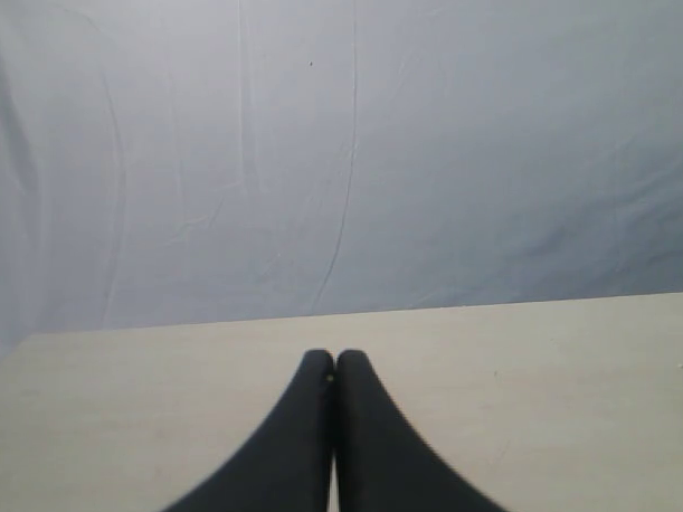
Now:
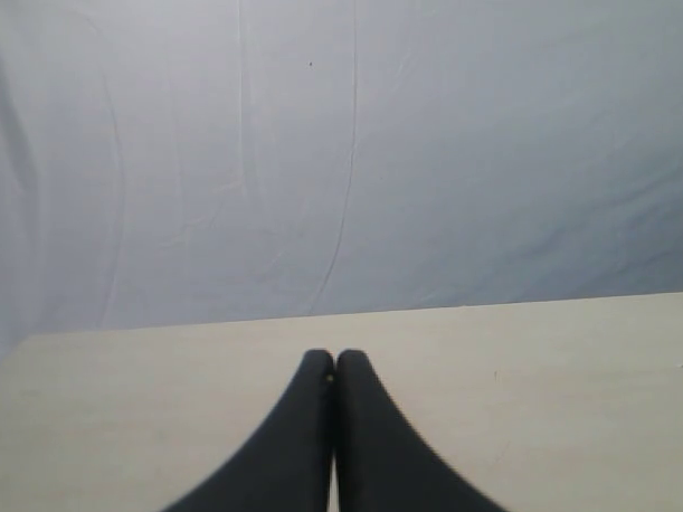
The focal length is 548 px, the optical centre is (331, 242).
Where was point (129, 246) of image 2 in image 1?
[129, 246]
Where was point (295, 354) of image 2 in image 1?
[295, 355]
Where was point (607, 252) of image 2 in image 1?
[608, 252]
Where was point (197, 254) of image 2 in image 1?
[197, 254]
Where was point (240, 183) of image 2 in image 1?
[241, 183]
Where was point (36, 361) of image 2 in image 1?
[36, 361]
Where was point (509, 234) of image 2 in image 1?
[509, 234]
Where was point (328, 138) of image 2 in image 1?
[328, 137]
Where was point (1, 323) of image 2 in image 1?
[2, 323]
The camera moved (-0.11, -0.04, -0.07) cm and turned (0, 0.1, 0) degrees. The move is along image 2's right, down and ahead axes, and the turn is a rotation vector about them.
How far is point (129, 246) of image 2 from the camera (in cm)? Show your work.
Match in image 1: (129, 246)
Lens distortion: small
Without the rotation = (129, 246) rotated by (0, -0.1, 0) degrees = (128, 246)
Parallax in x = 128 - 129 = -1 px, too small to triangulate
Depth by eye ~ 82.9 cm
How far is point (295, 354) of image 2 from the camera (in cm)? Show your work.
Match in image 1: (295, 355)
Lens distortion: small
Without the rotation = (295, 355) rotated by (0, -0.1, 0) degrees = (294, 355)
Parallax in x = 294 - 295 = -1 px, too small to triangulate
Depth by eye ~ 63.7 cm
